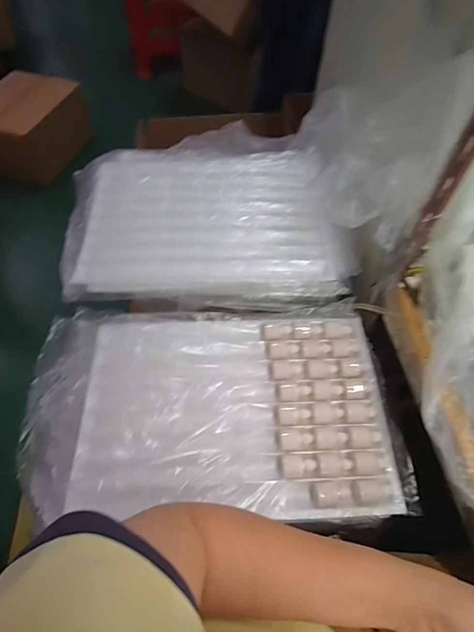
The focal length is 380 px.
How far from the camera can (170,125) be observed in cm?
121.3

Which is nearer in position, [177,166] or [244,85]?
[177,166]

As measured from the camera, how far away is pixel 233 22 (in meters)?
1.622

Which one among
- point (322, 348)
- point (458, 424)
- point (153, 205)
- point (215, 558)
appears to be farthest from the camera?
point (153, 205)

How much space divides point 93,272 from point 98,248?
0.157 feet

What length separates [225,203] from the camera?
0.743 metres

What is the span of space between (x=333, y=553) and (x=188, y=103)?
2.610 metres

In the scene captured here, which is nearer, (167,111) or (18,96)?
(18,96)

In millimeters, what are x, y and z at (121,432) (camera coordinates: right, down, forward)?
(-165, 166, 543)

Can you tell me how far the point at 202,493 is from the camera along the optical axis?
19.47 inches

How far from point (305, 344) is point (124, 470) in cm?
33.0

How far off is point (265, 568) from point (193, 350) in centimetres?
35.1

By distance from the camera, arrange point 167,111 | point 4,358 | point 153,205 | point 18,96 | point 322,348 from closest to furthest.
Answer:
point 322,348, point 153,205, point 4,358, point 18,96, point 167,111

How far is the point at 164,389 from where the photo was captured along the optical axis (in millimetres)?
580

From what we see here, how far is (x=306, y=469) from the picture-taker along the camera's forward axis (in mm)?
518

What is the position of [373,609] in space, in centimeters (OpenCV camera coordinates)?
(10.9, 23.4, 30.3)

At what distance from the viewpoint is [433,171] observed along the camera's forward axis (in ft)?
1.466

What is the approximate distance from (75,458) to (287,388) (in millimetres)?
316

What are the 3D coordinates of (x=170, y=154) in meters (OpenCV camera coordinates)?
(-0.144, -0.351, 0.822)

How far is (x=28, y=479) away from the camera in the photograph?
0.528 metres

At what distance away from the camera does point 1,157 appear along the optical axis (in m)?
1.708

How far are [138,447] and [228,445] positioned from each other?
0.126 meters
